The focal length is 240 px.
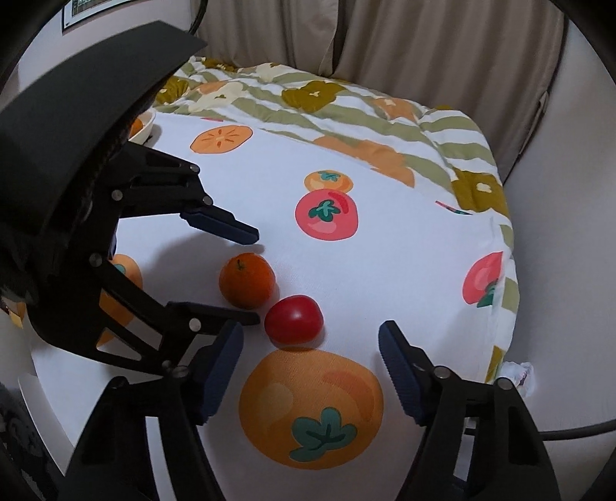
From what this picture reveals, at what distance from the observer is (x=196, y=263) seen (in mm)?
173

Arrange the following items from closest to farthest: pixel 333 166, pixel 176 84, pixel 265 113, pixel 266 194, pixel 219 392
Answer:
pixel 219 392
pixel 266 194
pixel 333 166
pixel 265 113
pixel 176 84

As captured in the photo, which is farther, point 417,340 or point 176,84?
point 176,84

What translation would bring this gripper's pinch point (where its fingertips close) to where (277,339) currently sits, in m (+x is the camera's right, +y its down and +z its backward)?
(-0.020, 0.009, -0.008)

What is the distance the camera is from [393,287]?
0.174 metres

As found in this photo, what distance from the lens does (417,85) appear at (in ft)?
2.664

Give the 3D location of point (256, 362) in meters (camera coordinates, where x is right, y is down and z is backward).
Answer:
(-0.033, 0.063, -0.139)

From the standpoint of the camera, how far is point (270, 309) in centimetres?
14.5

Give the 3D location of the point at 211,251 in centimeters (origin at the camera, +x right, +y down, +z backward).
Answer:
(-7.8, -1.0, -18.0)

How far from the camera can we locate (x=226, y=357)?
0.298 ft

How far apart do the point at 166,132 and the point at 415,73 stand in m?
1.125

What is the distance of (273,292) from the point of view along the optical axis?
166 millimetres

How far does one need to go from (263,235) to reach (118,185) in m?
0.121

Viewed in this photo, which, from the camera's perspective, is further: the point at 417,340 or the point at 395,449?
the point at 417,340

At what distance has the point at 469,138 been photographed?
609 millimetres

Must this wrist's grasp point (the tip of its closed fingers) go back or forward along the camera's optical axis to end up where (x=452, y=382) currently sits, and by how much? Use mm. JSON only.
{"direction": "back", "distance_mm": 65}

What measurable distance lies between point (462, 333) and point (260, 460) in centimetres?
15.4

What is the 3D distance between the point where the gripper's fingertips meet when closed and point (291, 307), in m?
0.017

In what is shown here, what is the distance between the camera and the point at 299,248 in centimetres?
18.7

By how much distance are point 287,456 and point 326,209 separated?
0.649 feet

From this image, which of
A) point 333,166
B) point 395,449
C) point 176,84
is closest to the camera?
point 395,449

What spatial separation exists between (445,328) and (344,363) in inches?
3.24

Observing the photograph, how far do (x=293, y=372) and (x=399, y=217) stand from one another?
0.548 feet

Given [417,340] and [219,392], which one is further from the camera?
[417,340]

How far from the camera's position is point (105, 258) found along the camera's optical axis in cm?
7.7

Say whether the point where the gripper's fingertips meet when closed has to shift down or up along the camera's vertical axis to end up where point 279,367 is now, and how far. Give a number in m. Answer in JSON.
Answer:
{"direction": "down", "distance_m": 0.029}

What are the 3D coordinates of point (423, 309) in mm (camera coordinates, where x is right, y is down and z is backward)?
(88, 35, -164)
